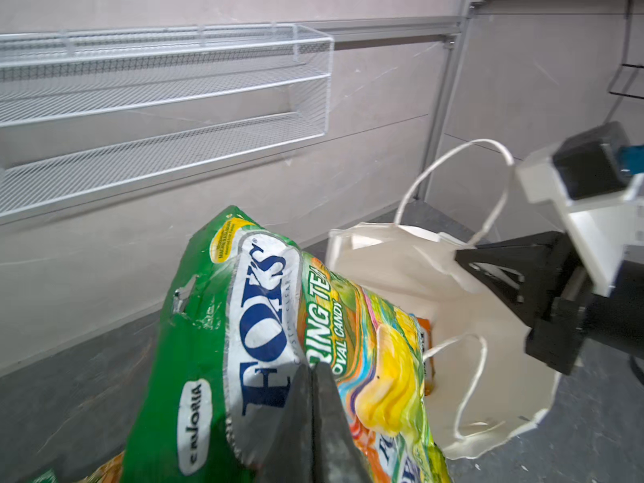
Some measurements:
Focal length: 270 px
spatial distance the surface at (23, 52) to the surface at (48, 185):
134 millimetres
sensor-to-surface at (23, 52) distance:
275 millimetres
the surface at (416, 55) depth (from camera):
604 millimetres
the surface at (83, 460) distance from lens:
361 millimetres
